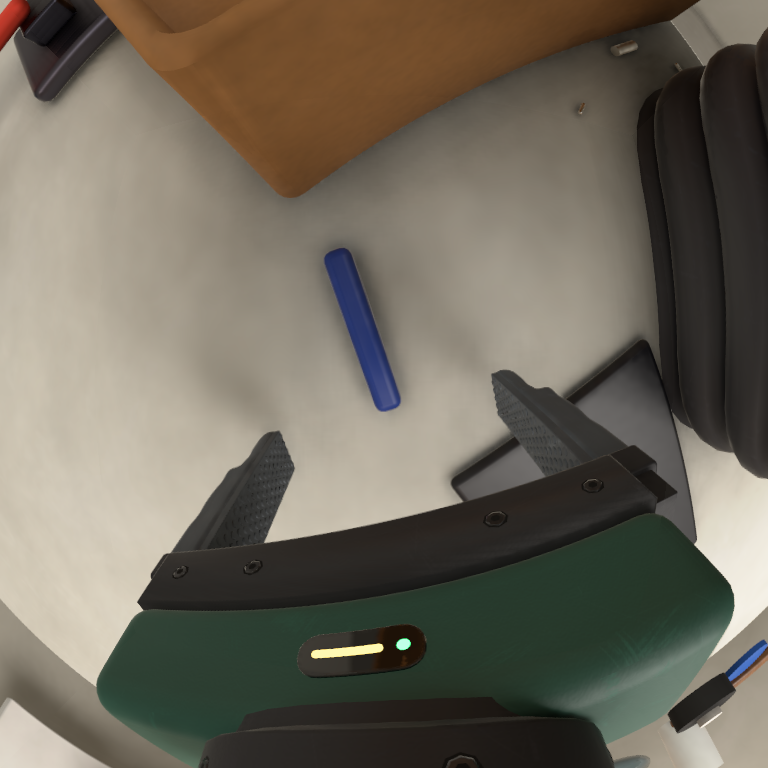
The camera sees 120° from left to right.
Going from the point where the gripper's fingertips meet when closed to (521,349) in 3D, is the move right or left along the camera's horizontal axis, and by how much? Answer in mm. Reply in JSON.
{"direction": "right", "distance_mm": 77}

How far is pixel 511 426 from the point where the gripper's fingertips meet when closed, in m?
0.061

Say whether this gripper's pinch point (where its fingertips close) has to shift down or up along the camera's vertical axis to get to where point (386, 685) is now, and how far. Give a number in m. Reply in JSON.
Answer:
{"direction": "down", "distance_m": 0.018}

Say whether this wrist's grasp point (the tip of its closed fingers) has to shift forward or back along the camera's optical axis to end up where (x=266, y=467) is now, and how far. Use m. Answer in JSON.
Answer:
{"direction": "back", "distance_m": 0.029}

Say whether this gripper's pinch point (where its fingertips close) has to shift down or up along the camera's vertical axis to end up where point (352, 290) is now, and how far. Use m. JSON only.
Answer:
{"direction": "up", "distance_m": 0.066}

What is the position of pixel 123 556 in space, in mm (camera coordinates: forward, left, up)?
(253, 240, -159)

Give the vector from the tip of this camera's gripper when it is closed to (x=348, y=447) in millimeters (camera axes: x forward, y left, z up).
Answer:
(34, 24, -18)

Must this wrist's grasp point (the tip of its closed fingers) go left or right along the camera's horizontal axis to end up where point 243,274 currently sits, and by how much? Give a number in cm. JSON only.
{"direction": "left", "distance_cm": 8.1}

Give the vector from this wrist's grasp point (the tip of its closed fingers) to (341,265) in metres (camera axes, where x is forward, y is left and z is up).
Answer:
(-0.011, 0.023, 0.079)

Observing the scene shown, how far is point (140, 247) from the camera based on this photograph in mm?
182

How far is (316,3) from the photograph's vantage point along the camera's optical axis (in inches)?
1.69

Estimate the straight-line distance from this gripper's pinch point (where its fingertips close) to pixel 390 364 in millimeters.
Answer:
34

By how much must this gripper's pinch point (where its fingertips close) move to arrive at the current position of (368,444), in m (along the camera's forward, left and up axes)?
(0.033, 0.012, -0.016)

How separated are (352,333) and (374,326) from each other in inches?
0.46

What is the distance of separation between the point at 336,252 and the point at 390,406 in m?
0.084

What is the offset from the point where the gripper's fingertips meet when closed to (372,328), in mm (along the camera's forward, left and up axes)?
(-1, 8, 48)

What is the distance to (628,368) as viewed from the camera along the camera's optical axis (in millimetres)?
195

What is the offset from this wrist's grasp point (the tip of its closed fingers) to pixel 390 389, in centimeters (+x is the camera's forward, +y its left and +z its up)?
(0.7, -0.1, 1.7)

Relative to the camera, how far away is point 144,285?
18.9cm

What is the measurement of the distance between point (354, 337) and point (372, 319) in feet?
0.042
